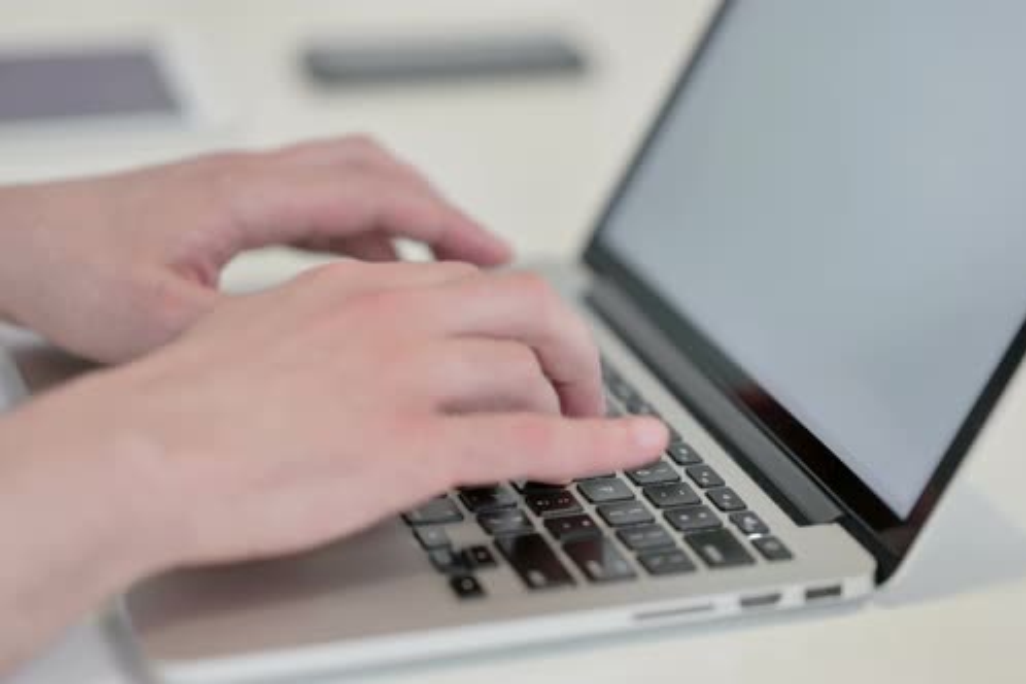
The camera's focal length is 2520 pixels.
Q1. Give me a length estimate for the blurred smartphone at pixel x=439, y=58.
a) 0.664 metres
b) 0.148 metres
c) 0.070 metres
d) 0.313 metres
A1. b)

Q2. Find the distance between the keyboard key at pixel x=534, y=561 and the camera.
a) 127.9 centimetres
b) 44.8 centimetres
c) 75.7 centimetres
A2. c)

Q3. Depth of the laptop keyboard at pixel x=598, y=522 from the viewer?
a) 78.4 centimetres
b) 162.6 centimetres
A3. a)

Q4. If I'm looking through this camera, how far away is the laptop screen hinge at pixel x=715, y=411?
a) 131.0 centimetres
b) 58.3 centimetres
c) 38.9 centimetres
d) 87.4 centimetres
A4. d)

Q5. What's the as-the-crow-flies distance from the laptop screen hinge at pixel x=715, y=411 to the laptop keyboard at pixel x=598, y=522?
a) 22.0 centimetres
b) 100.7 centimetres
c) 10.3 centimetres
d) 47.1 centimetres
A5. c)

